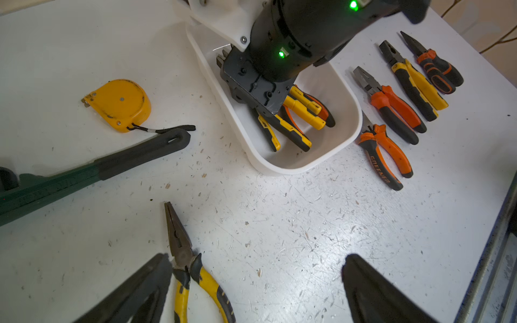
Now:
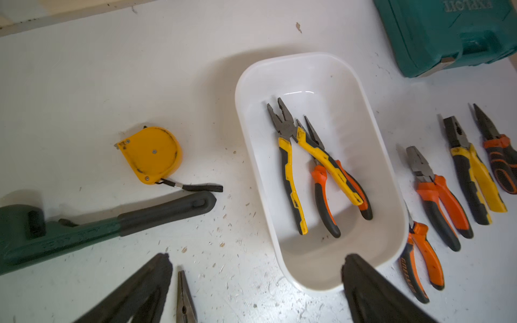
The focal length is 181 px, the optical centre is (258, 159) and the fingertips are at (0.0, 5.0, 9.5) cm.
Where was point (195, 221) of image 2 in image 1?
[174, 159]
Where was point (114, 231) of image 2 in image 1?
[92, 175]
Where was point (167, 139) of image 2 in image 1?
[132, 87]
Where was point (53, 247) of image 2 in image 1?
[30, 200]
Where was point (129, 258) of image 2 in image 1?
[113, 203]
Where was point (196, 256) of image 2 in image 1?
[180, 189]
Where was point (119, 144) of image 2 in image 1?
[85, 97]
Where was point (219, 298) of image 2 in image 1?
[210, 222]
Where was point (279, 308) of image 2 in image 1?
[270, 221]
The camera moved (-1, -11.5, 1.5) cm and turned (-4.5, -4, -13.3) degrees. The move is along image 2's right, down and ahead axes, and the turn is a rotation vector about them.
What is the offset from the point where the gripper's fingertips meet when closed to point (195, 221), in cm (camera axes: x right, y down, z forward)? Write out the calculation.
In image 1: (174, 159)
Lens distortion: small
Without the rotation = (174, 159) rotated by (4.5, 4, 13.3) degrees = (192, 128)
Disparity in y = 128 - 221 = -93 px
Pixels from centre = 128 - 159 = -31 px
Depth = (focal length * move down - pixels from centre * move ahead) / disparity = (181 * (-11.5) - (-31) * 1.5) / (-93) = (-2081.5 - (-46.5)) / (-93) = -2035 / (-93) = 21.9 cm
Right of the camera ~ -7.5 cm
Down from the camera ~ 7.0 cm
Offset = (right, down, depth) - fingertips = (-7.5, 7.0, 21.9) - (0.0, 5.0, 9.5) = (-7.5, 2.0, 12.4) cm
Between the fingers? no
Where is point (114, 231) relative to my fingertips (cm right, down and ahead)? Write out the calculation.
In image 1: (92, 175)
Lens distortion: small
Without the rotation = (92, 175) rotated by (4.5, 4, 13.3) degrees = (115, 125)
Disparity in y = 125 - 231 = -106 px
Pixels from centre = 125 - 159 = -34 px
Depth = (focal length * move down - pixels from centre * move ahead) / disparity = (181 * (-11.5) - (-34) * 1.5) / (-106) = (-2081.5 - (-51)) / (-106) = -2030.5 / (-106) = 19.2 cm
Right of the camera ~ -15.3 cm
Down from the camera ~ 7.1 cm
Offset = (right, down, depth) - fingertips = (-15.3, 7.1, 19.2) - (0.0, 5.0, 9.5) = (-15.3, 2.1, 9.7) cm
Between the fingers? no
